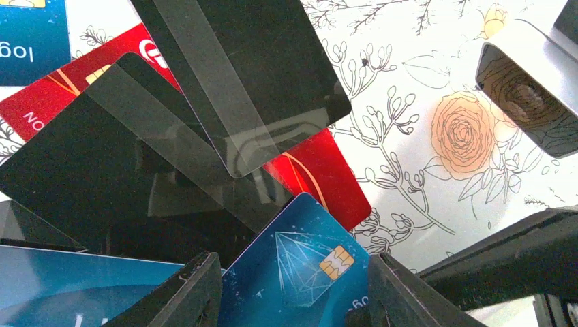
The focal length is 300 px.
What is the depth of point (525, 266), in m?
0.070
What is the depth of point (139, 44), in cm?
9.2
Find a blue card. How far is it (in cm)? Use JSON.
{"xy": [296, 278], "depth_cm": 10.3}
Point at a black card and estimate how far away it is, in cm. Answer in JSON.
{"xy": [241, 48], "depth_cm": 10.2}
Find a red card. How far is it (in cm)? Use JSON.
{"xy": [311, 170], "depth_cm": 11.2}
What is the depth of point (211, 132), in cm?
9.9
